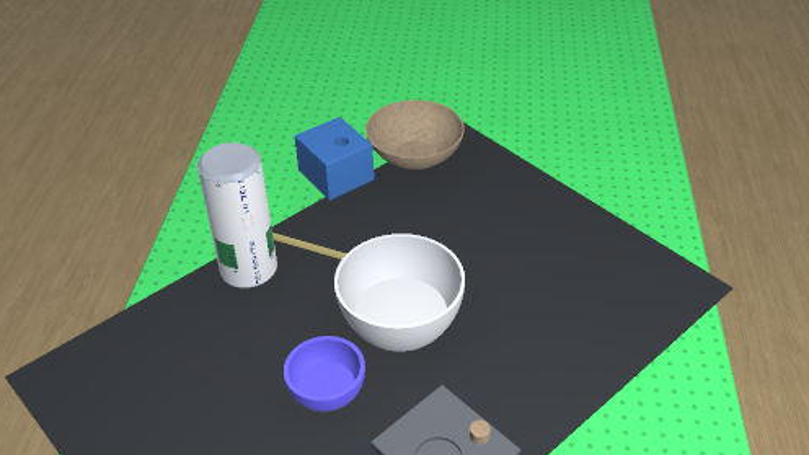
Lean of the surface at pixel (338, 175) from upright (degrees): 0
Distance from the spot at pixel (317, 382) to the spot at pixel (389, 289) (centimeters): 12.1
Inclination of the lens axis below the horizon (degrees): 43
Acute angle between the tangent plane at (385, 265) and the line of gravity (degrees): 21
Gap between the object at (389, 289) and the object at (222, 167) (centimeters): 7.2
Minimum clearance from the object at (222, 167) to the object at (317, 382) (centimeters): 10.3
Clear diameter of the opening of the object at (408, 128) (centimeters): 10.1
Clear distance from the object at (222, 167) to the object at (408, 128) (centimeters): 15.2
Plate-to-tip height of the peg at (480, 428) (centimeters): 0.9
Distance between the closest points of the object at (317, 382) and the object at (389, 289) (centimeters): 1.4
